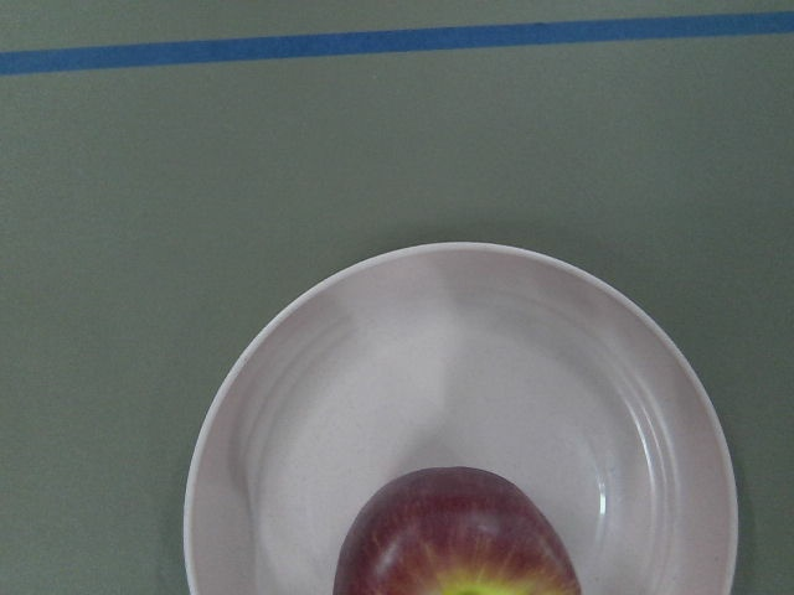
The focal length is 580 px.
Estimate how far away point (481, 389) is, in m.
0.235
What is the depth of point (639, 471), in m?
0.230
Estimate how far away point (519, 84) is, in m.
0.251
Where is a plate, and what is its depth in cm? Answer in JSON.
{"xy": [486, 356], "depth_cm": 23.6}
